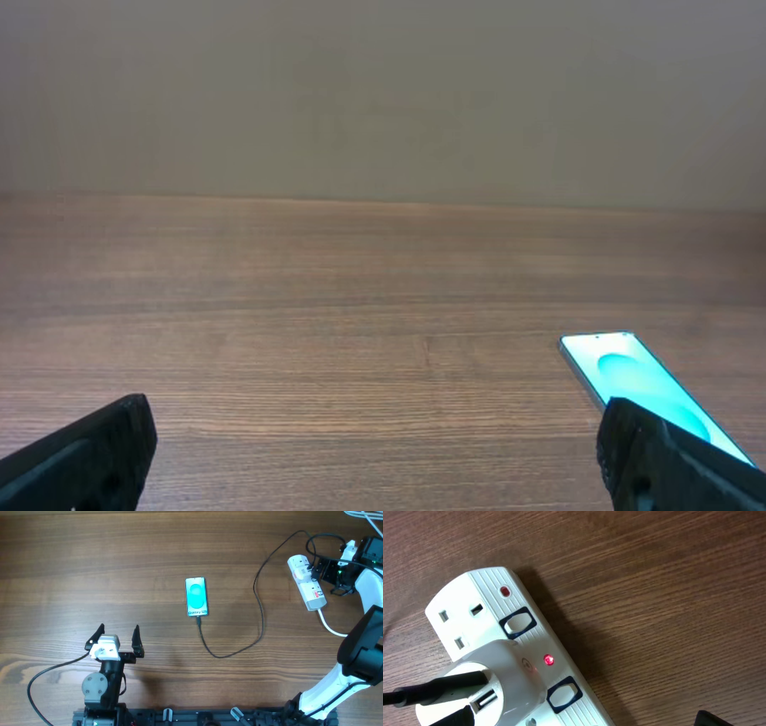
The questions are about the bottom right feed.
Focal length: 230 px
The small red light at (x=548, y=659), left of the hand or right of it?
From what I can see, left.
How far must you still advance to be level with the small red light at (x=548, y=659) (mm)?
It's 56 millimetres.
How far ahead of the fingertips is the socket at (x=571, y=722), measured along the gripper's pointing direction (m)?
0.034 metres or so.
